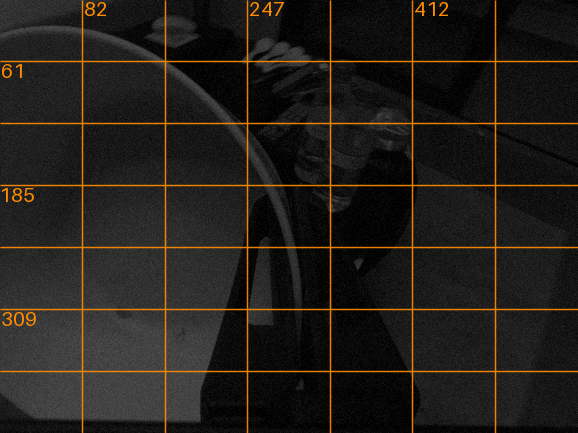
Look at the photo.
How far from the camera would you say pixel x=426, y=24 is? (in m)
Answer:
Roughly 1.79 metres
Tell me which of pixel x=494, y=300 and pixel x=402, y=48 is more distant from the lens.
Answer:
Pixel x=402, y=48
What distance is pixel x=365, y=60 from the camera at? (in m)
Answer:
Roughly 2.02 metres
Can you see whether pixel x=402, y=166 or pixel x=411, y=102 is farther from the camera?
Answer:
Pixel x=411, y=102
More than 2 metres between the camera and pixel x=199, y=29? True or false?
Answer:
False
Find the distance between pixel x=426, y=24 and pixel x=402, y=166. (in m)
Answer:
Roughly 1.32 metres
